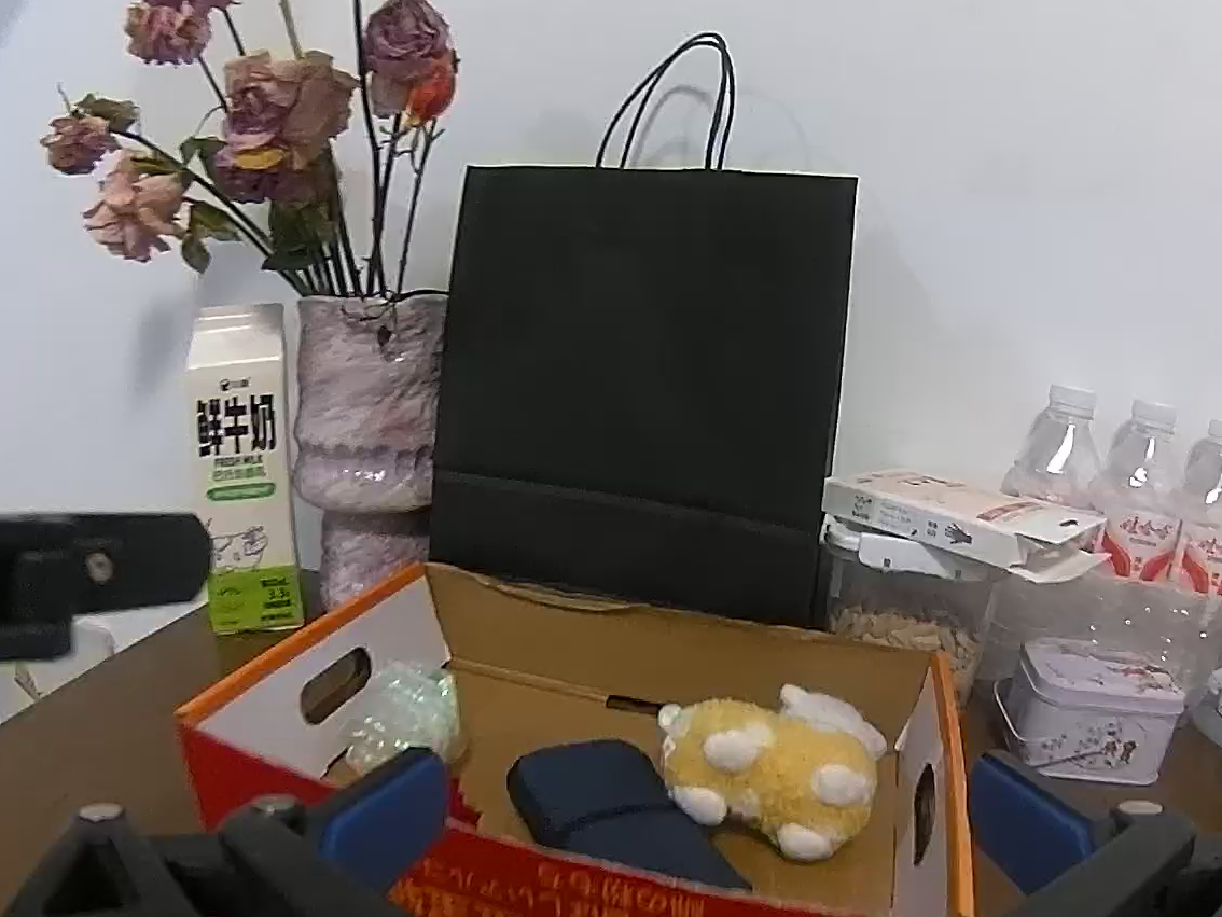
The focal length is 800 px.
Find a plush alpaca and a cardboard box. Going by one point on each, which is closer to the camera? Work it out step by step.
Plush alpaca: at (794, 775), depth ≈ 34.6 cm
Cardboard box: at (549, 667), depth ≈ 49.7 cm
Depths: 34.6 < 49.7
Answer: plush alpaca
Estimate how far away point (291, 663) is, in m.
0.364
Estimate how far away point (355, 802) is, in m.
0.102
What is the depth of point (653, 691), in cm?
48.6
